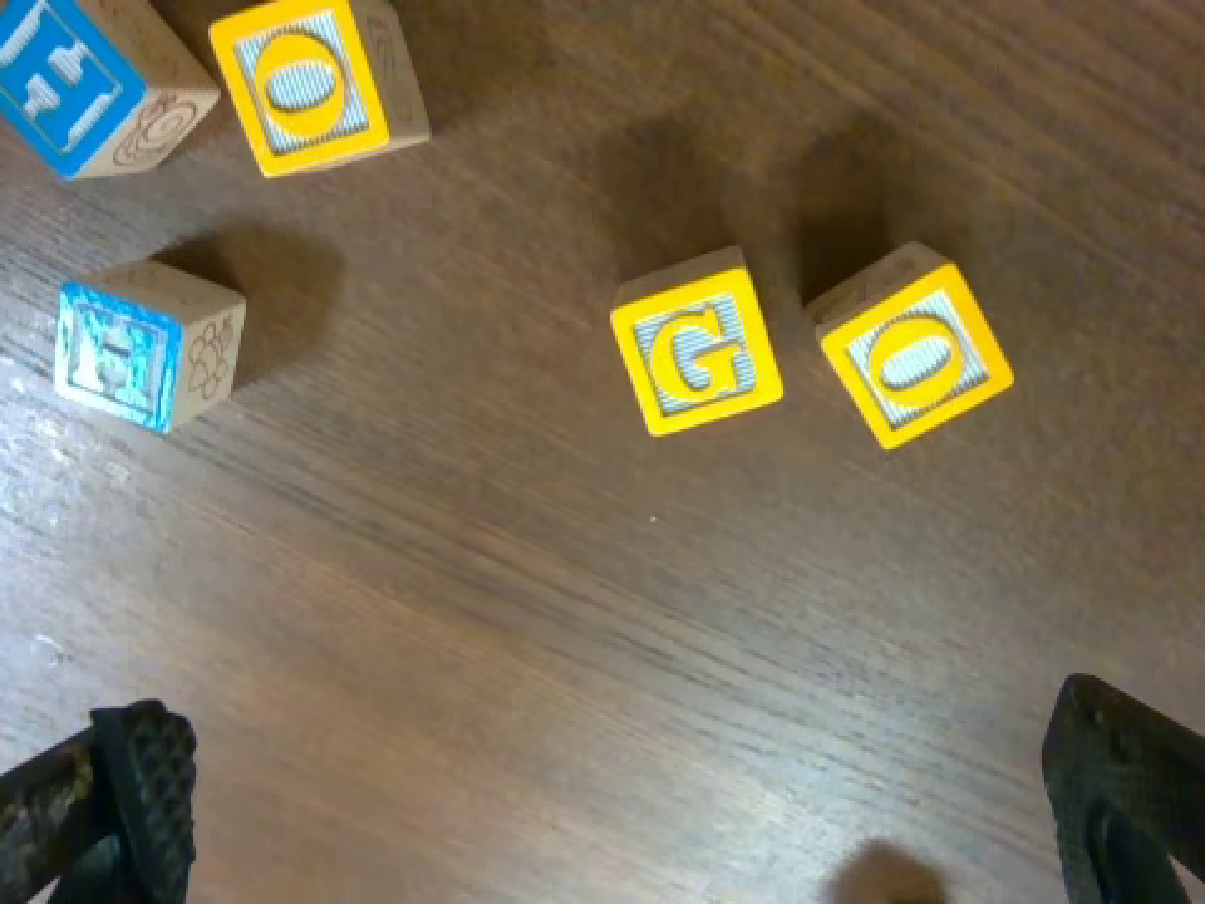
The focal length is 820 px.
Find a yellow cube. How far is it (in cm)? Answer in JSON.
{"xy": [902, 327], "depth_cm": 16.7}
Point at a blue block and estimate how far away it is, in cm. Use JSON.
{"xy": [48, 66], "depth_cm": 16.6}
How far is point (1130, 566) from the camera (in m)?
0.21
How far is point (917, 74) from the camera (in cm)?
17.5
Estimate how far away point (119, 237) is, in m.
0.21
